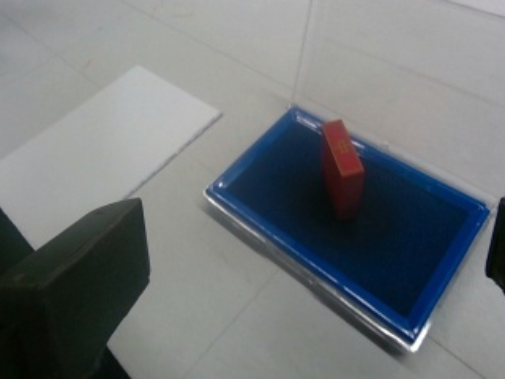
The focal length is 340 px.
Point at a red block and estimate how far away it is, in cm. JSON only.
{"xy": [343, 169], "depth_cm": 14.7}
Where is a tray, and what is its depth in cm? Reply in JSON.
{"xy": [425, 237], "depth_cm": 17.1}
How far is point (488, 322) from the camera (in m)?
0.161
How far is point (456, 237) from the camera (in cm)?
16.9
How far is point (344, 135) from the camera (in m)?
0.158
